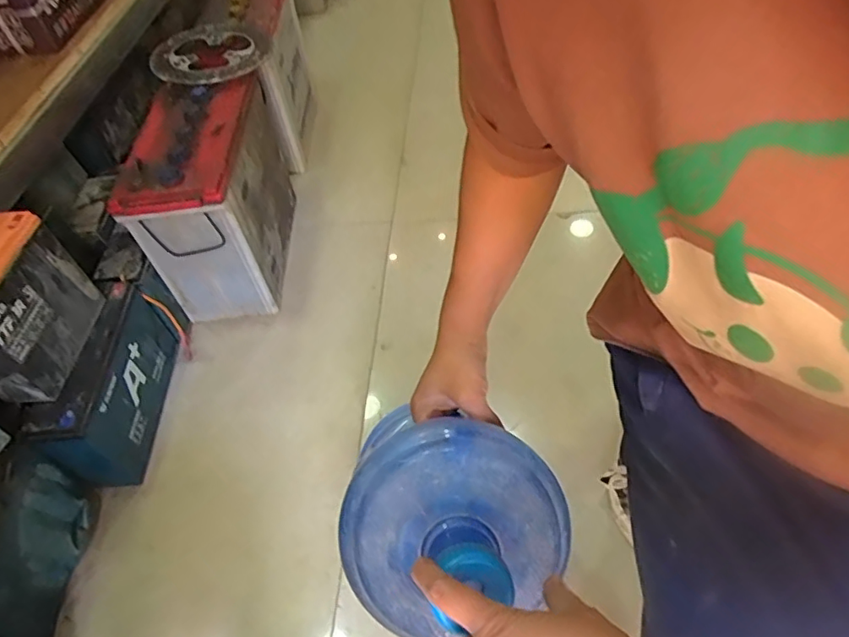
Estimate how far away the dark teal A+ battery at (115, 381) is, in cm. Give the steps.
Opposite edges: (177, 305), (66, 471)
Real size: about 29.5 cm
Size in the image = sqrt((177 - 66)^2 + (471 - 305)^2) = 200 px
Focal length: about 560 px
Depth = focal length * real size / size in the image = 560 * 29.5 / 200 = 82.6 cm
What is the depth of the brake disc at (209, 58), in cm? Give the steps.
Opposite edges: (148, 64), (268, 42)
Real size: about 21.6 cm
Size in the image = sqrt((268 - 148)^2 + (64 - 42)^2) = 122 px
Depth = focal length * real size / size in the image = 560 * 21.6 / 122 = 99.1 cm
